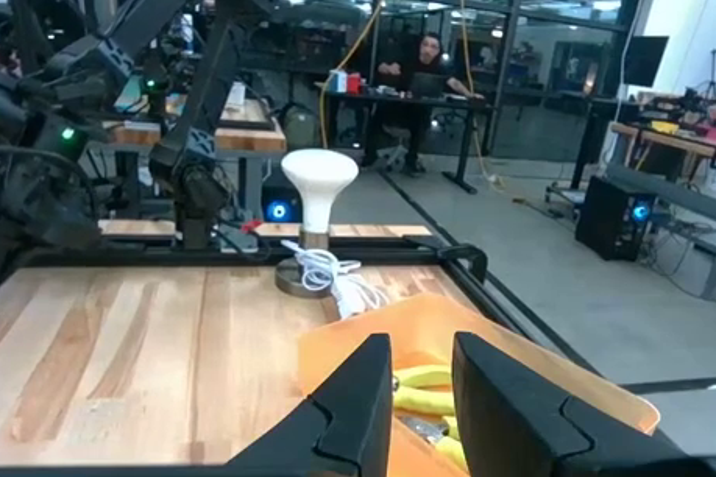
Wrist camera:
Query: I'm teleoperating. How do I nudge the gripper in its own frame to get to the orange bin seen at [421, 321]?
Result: right by 3.1 cm; down by 18.7 cm; forward by 39.8 cm
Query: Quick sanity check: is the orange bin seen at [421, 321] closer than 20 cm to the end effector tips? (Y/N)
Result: N
